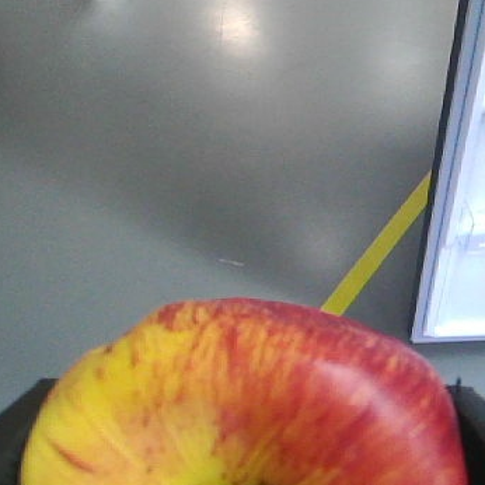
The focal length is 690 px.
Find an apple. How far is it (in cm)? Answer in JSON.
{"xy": [248, 466], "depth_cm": 9.2}
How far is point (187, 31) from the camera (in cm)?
271.1
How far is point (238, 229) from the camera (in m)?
1.90
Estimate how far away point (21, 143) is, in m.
2.26
